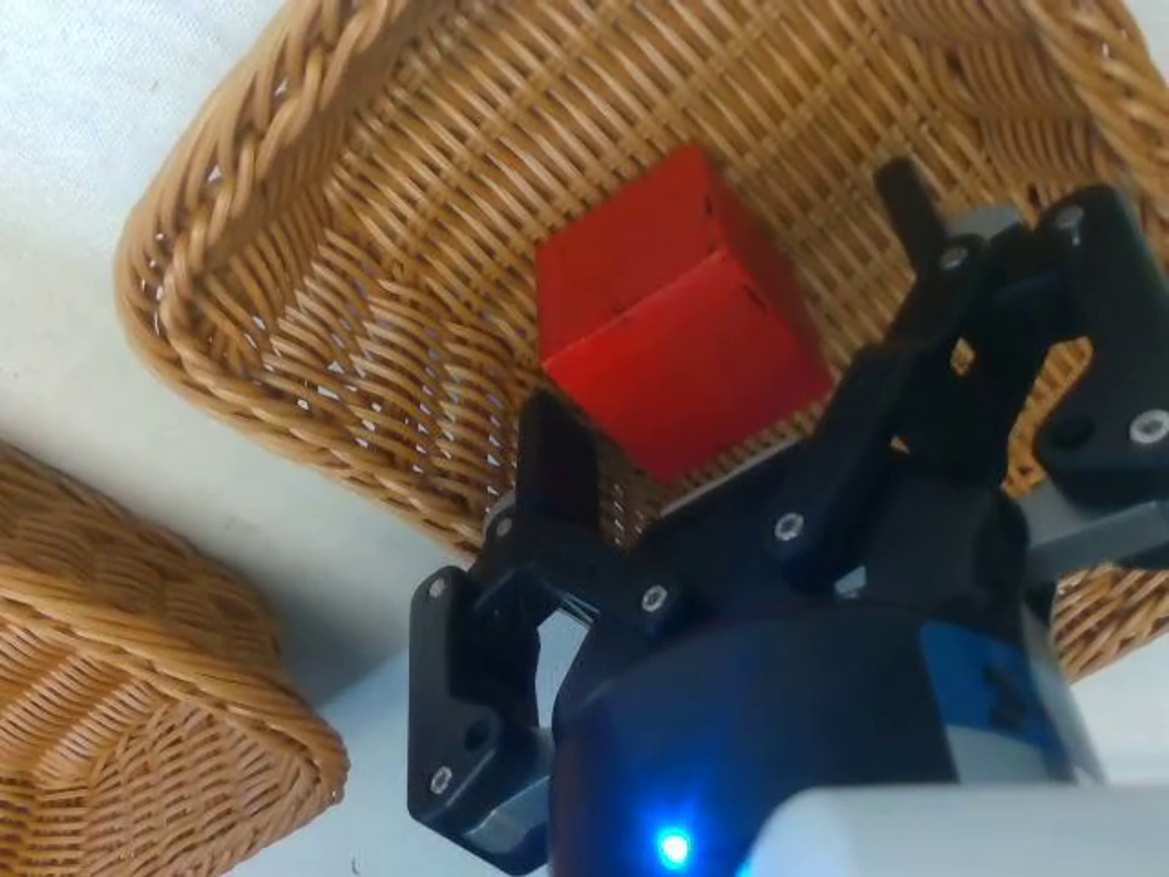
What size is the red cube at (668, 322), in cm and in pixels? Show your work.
Physical size ≈ 6.8 cm
Opposite edges: (592, 211), (750, 439)
Size in pixels = √((750 - 592)² + (439 - 211)²) = 277 px
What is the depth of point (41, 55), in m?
0.259
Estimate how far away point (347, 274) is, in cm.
27.9
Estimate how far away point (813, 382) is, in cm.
25.8
